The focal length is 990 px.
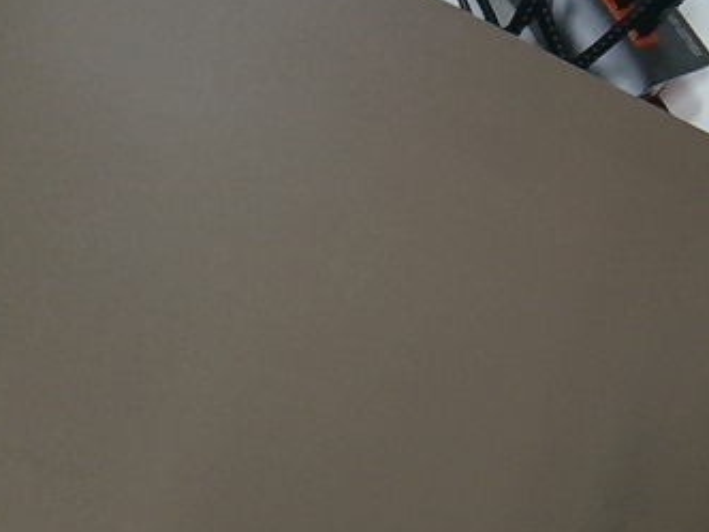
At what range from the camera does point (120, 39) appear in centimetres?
30.1

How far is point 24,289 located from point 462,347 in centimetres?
11.9

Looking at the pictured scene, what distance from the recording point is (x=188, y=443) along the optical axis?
0.259 m

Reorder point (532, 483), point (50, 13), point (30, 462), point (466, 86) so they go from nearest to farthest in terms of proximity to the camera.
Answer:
point (30, 462) → point (532, 483) → point (50, 13) → point (466, 86)

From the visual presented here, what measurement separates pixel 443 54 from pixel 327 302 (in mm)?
96

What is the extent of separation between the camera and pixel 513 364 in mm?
287

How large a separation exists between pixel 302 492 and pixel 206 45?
0.136 meters

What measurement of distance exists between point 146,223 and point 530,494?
5.13 inches

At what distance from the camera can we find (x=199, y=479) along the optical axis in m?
0.256

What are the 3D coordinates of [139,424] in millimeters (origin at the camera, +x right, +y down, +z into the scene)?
(-55, 41, 259)

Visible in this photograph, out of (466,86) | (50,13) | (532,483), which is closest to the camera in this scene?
(532,483)

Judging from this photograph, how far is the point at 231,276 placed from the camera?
280 millimetres

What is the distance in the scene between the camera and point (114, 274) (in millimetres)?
273

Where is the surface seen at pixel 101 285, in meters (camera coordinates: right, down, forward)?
(-0.067, 0.005, 0.271)

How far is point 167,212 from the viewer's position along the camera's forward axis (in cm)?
28.3

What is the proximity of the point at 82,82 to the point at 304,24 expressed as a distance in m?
0.070

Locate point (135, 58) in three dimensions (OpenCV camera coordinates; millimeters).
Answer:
(-63, -60, 299)

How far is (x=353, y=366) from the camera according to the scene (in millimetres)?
277

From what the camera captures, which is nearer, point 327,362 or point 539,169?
point 327,362

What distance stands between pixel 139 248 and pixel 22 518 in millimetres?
76

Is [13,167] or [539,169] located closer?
[13,167]

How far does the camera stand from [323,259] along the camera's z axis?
28.7 centimetres

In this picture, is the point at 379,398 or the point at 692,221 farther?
the point at 692,221
